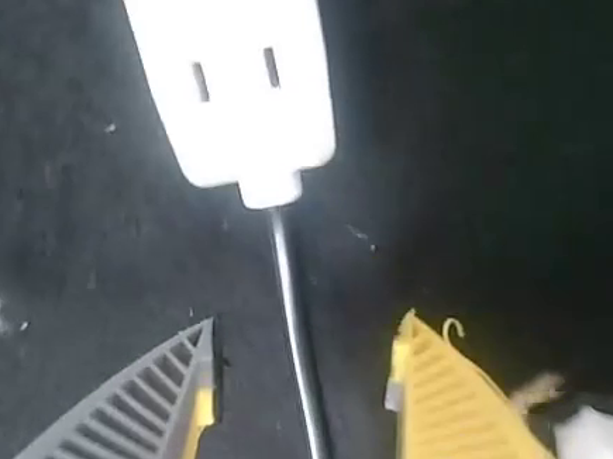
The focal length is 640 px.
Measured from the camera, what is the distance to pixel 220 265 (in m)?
0.145

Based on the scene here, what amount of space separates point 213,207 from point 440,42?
58mm

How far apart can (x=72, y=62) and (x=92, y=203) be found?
0.098ft

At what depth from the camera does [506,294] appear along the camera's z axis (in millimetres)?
145

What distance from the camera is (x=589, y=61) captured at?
0.128 m

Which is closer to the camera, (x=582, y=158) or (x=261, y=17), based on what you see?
(x=261, y=17)

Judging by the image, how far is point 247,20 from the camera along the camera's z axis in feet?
0.335

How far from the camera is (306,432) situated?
0.520ft

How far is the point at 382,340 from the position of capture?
150 millimetres

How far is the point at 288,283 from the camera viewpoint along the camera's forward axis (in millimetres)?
144

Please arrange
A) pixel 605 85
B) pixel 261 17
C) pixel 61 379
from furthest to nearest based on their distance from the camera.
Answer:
pixel 61 379, pixel 605 85, pixel 261 17

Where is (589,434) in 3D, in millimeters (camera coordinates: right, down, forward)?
(63, 46, 144)

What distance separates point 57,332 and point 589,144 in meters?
0.125

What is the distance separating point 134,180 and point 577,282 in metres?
0.099

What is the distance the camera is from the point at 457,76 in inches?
5.12

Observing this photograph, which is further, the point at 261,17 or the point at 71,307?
the point at 71,307

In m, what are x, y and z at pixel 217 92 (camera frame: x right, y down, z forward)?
(-0.015, -0.023, 0.107)

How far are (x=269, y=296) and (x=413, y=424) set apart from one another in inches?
2.17

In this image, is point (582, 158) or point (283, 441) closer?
point (582, 158)

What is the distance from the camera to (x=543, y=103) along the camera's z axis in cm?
13.1

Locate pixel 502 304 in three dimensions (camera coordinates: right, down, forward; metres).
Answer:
(0.044, 0.017, 0.146)

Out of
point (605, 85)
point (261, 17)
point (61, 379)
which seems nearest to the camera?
point (261, 17)
